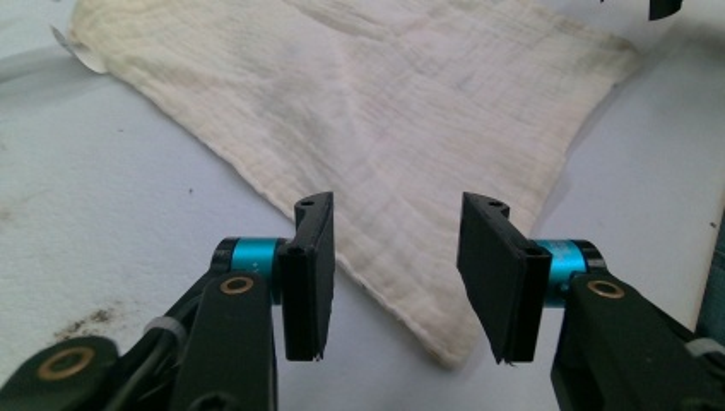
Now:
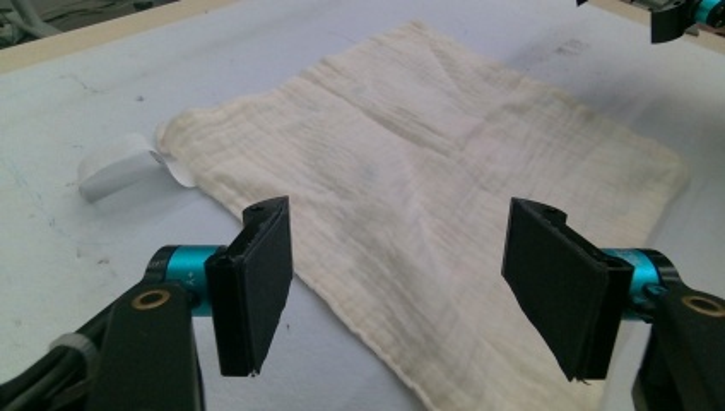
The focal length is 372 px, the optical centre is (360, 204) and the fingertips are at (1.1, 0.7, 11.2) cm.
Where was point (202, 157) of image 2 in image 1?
[112, 40]
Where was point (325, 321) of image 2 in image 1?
[232, 184]
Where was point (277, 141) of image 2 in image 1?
[202, 33]
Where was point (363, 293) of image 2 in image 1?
[275, 159]
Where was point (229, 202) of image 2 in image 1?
[141, 84]
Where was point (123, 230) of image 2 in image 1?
[22, 110]
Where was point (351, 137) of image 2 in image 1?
[279, 26]
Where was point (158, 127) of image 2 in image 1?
[68, 18]
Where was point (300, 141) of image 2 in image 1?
[226, 32]
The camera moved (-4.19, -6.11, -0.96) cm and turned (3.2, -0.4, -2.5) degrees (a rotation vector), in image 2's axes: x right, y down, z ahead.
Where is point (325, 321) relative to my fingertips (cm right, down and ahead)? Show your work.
Match in image 1: (232, 184)
Lens distortion: small
Corrected for the turn = (232, 184) rotated by (-3.2, 0.4, 2.5) degrees = (236, 199)
Shift in y = 199 - 321 = -122 px
Pixels from centre = 199 - 204 = -5 px
Depth = (focal length * move down - pixels from centre * move ahead) / shift = (372 * (-6.11) - (-5) * (-0.96)) / (-122) = (-2272.92 - 4.8) / (-122) = -2277.72 / (-122) = 18.7 cm
Right of the camera = (x - centre x) * depth / focal length = (325 - 360) * 18.7 / 372 = -1.8 cm
Down from the camera = (y - centre y) * depth / focal length = (321 - 204) * 18.7 / 372 = 5.9 cm
From the fingertips = (right, down, depth) - fingertips = (-1.8, 5.9, 18.7) - (1.1, 0.7, 11.2) = (-2.9, 5.2, 7.5) cm
Would the fingertips close on that exact spot? no
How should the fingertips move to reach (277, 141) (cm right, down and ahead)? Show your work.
Match in image 1: (202, 33)
Lens distortion: small
Corrected for the turn = (202, 33) rotated by (-3.2, 0.4, 2.5) degrees = (216, 52)
Shift in y = 52 - 141 = -89 px
Pixels from centre = 52 - 204 = -152 px
Depth = (focal length * move down - pixels from centre * move ahead) / shift = (372 * (-6.11) - (-152) * (-0.96)) / (-89) = (-2272.92 - 145.92) / (-89) = -2418.84 / (-89) = 27.2 cm
Right of the camera = (x - centre x) * depth / focal length = (277 - 360) * 27.2 / 372 = -6.1 cm
Down from the camera = (y - centre y) * depth / focal length = (141 - 204) * 27.2 / 372 = -4.6 cm
From the fingertips = (right, down, depth) - fingertips = (-6.1, -4.6, 27.2) - (1.1, 0.7, 11.2) = (-7.2, -5.3, 16.0) cm
Would the fingertips close on that exact spot? no
